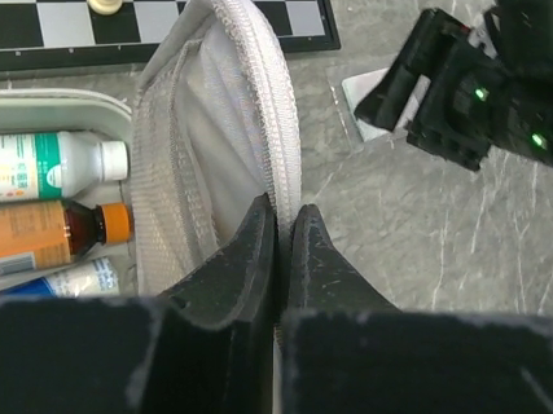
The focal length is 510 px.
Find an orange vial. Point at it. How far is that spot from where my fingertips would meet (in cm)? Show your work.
Where the fingertips would meet: pixel (292, 212), depth ≈ 14.9 cm
Orange vial: pixel (34, 236), depth ≈ 32.0 cm
Forward = object depth - fingertip depth = 32.0 - 14.9 = 17.1 cm
Right of the fingertips ≈ -17.2 cm
Down from the fingertips ≈ 3.6 cm
Distance = √(forward² + right² + down²) = √(17.1² + (-17.2)² + 3.6²) = 24.5 cm
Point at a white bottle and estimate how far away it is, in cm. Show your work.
Pixel: (13, 167)
Edges: (42, 134), (47, 198)
Apparent span = √((47 - 42)² + (198 - 134)²) = 64 px
Actual span ≈ 4.3 cm
Distance from the camera = focal length × actual span / apparent span = 510 × 4.3 / 64 = 34.3 cm
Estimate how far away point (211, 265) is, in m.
0.094
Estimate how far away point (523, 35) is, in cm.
28.6
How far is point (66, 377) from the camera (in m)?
0.031
